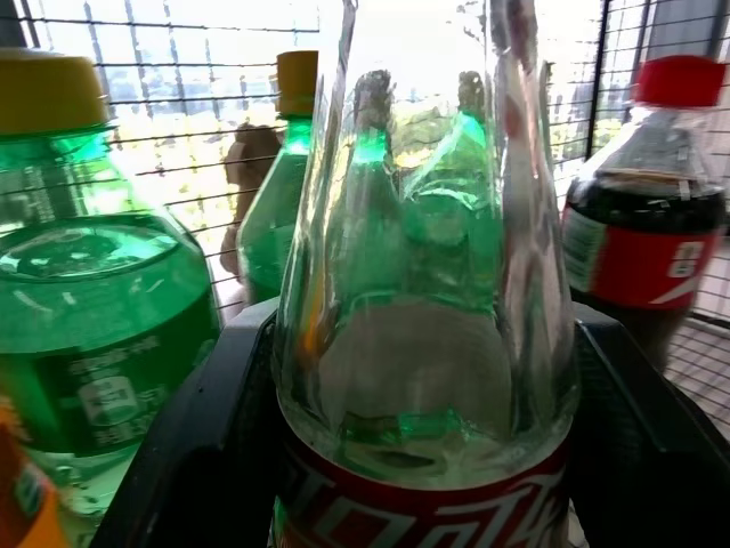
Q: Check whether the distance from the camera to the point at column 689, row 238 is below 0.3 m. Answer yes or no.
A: Yes
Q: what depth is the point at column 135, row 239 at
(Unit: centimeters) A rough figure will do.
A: The point at column 135, row 239 sits about 11 cm away.
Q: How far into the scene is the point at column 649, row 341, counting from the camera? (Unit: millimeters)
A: Somewhere near 188 mm.
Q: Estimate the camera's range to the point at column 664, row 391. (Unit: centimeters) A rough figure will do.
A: About 6 cm.
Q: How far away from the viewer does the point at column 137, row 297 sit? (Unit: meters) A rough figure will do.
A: Close to 0.11 m.
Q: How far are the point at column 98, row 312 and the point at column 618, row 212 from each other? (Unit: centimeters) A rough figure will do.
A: Around 17 cm.
